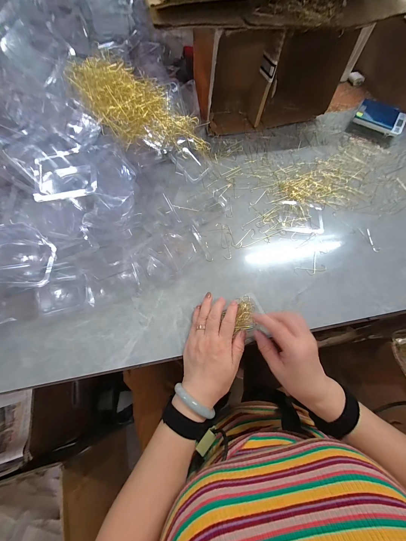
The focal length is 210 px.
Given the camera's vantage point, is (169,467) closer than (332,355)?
Yes

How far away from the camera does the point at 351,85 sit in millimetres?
808

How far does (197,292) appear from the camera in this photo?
15.40 inches

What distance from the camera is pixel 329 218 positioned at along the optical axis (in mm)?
471

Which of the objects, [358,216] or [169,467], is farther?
[358,216]

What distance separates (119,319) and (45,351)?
0.126 m

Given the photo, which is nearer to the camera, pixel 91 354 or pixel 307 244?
pixel 91 354

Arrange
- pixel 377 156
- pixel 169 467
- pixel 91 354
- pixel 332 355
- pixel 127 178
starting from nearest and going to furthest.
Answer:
1. pixel 169 467
2. pixel 91 354
3. pixel 127 178
4. pixel 377 156
5. pixel 332 355

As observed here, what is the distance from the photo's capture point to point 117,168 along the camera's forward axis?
0.393m

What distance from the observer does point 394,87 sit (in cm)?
75.5

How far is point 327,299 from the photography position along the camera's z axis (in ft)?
1.267

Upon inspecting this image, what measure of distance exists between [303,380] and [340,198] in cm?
43.3

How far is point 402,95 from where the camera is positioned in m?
0.737

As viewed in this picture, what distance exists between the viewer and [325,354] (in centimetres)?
70.5

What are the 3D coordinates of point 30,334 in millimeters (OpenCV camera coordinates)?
(-290, 108, 353)

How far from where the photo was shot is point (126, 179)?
0.407 m

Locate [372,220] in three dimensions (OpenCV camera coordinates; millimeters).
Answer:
(379, -112, 471)

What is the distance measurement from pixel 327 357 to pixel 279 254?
0.493 metres

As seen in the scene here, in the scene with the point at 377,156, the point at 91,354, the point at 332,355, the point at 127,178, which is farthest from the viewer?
the point at 332,355

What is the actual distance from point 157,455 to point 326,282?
15.34 inches

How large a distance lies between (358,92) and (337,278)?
0.828 m

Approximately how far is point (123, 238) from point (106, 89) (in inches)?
9.75

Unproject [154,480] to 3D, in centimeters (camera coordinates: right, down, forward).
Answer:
(-6.1, 26.1, 26.2)
